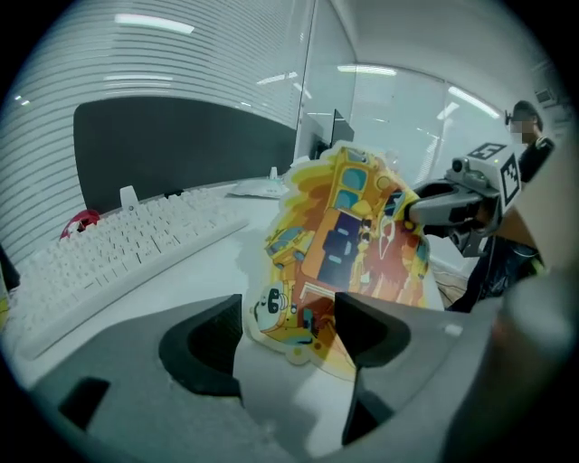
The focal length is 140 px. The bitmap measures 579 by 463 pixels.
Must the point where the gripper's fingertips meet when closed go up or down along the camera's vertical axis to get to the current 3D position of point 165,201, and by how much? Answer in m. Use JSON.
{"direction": "up", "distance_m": 0.102}

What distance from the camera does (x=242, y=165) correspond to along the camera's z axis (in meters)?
0.463

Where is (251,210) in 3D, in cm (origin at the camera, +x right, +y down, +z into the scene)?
(-8.4, -4.2, 29.0)

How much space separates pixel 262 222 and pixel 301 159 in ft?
1.685

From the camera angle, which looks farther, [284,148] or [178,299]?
[284,148]

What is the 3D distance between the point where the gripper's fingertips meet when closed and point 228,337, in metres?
0.065

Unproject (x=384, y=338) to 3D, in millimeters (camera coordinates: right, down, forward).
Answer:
(41, 47, 42)

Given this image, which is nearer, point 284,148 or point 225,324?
point 225,324

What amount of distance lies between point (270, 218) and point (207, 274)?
0.163 m

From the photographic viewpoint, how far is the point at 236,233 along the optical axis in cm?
20.6

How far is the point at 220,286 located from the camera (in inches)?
4.84

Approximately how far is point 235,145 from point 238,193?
0.653 feet

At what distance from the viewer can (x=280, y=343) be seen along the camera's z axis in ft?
0.279

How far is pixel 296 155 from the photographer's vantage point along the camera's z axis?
74.9cm

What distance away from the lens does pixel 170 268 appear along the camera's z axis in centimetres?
12.5

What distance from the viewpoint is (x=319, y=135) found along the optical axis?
0.952 m

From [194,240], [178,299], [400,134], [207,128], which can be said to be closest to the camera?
[178,299]

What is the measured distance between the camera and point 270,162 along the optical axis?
58.1 centimetres

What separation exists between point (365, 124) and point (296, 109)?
146.4 centimetres

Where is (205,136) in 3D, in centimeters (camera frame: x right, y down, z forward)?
(-23.7, -26.4, 30.5)

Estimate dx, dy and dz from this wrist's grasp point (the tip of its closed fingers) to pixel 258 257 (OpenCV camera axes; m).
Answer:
(-0.048, -0.018, 0.058)

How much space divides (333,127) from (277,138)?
462mm

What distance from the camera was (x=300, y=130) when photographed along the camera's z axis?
0.705m

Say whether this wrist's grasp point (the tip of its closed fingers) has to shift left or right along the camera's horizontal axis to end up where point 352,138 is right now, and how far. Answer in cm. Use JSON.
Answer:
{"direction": "right", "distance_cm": 62.9}

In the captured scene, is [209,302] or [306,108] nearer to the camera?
[209,302]

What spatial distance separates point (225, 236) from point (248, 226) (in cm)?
4.6

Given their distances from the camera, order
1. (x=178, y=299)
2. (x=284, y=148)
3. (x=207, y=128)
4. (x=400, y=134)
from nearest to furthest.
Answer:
(x=178, y=299), (x=207, y=128), (x=284, y=148), (x=400, y=134)
